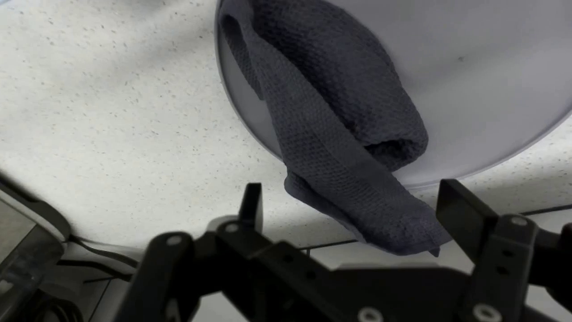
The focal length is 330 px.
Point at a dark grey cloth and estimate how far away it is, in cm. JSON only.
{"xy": [313, 58], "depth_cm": 21.5}
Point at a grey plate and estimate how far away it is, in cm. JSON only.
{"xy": [479, 52], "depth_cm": 22.8}
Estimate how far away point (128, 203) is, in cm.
42.0
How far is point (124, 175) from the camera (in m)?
0.379
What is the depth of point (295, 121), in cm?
20.9
